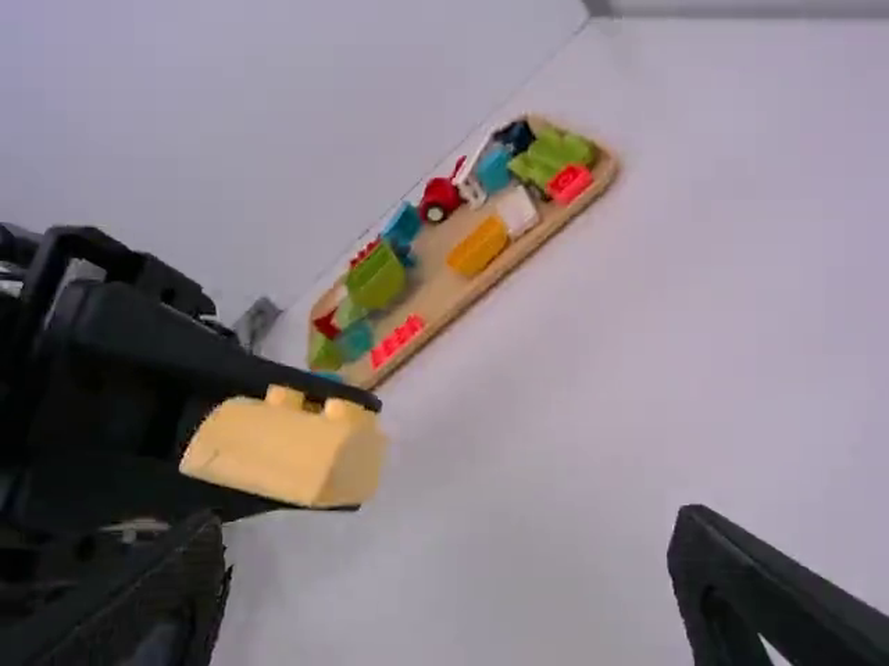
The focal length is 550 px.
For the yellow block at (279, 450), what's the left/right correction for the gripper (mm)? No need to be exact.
Left 36mm.
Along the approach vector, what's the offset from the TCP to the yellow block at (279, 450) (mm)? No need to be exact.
22mm.
